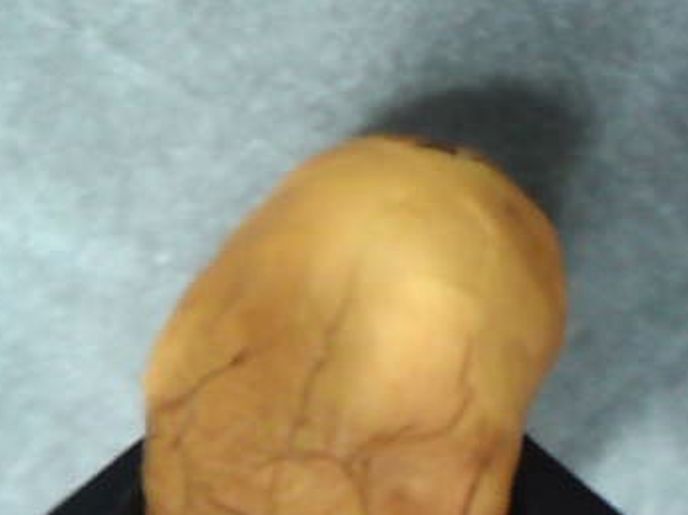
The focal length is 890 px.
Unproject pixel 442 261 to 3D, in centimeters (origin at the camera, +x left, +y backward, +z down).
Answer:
(-1.1, -9.8, 0.0)

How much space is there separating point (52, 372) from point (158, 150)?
0.04 meters

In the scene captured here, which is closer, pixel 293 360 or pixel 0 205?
pixel 293 360

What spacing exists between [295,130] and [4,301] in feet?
0.20

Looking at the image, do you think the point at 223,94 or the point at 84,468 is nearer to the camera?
the point at 223,94

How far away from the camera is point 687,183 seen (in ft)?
0.42

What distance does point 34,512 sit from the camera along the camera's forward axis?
0.535ft

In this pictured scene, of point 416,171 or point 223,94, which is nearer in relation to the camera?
point 416,171

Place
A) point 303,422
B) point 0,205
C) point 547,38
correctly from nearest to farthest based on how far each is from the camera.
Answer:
point 303,422 → point 547,38 → point 0,205

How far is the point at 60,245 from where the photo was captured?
14.9cm

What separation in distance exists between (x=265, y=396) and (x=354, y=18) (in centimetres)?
6.1

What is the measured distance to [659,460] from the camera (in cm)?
14.0

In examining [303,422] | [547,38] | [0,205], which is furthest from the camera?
[0,205]

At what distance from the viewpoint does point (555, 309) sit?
0.11 meters

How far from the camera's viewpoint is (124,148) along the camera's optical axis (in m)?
0.14

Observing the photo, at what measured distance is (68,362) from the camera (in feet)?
0.51

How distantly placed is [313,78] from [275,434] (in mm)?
59

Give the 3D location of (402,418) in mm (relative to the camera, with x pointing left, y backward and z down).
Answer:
(-6, -95, 17)

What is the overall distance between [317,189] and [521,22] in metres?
0.04

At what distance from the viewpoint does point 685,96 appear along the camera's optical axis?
126 mm

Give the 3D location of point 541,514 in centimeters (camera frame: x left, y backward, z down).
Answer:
(-2.1, -9.7, 2.8)

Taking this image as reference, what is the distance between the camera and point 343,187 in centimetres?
10.5

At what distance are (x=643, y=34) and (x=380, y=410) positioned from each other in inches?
2.63
